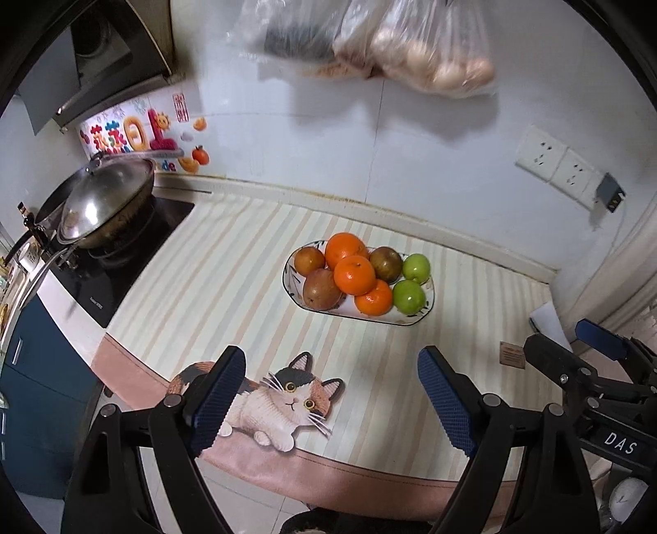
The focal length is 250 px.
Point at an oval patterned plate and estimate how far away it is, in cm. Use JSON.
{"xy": [292, 280], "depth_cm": 44.4}
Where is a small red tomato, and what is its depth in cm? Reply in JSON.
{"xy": [199, 154], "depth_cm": 53.4}
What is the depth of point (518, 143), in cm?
29.8
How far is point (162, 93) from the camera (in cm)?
38.6
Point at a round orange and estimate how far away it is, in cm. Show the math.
Position in the image: (354, 275)
Opposite edges: (334, 278), (375, 272)
Size in pixels = sqrt((375 - 334)**2 + (278 - 272)**2) = 41 px
True size ~ 6.2 cm
Depth = focal length * true size / size in pixels = 250 * 6.2 / 41 = 37.8 cm
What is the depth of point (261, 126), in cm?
43.8
